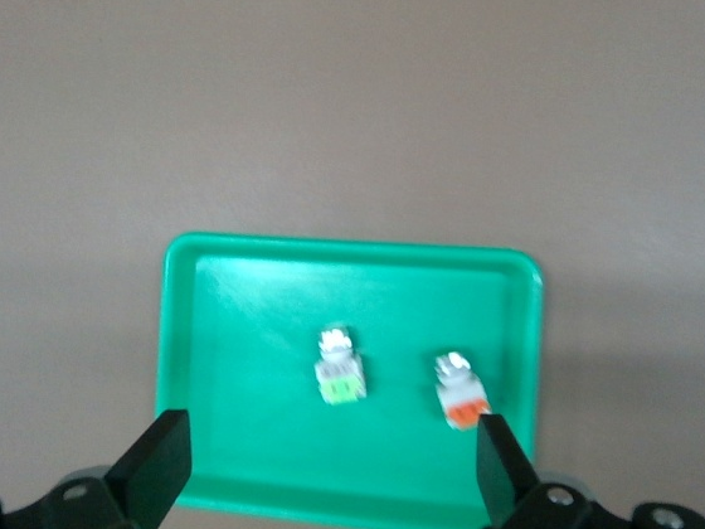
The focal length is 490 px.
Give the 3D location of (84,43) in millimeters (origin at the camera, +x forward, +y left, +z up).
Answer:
(484, 265, 219)

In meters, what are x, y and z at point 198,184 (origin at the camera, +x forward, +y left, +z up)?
(0.469, 0.147, 0.077)

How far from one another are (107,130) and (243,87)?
14.3cm

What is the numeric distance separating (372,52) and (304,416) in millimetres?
343

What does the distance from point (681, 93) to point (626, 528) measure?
0.436 m

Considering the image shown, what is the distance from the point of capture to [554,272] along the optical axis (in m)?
0.425

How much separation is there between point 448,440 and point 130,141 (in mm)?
413

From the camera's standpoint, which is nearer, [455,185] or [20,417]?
[455,185]

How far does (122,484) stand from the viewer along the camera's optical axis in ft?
0.381

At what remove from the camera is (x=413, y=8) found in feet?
1.446

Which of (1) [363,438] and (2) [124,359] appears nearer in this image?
(1) [363,438]

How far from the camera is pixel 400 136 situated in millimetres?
443

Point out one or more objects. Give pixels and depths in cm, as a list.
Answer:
- green-topped button [341,368]: 42.1 cm
- tray [248,328]: 46.2 cm

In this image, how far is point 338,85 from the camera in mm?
450

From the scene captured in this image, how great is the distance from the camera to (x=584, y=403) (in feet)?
1.388

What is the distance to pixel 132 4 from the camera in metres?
0.477

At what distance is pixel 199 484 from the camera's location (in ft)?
1.514
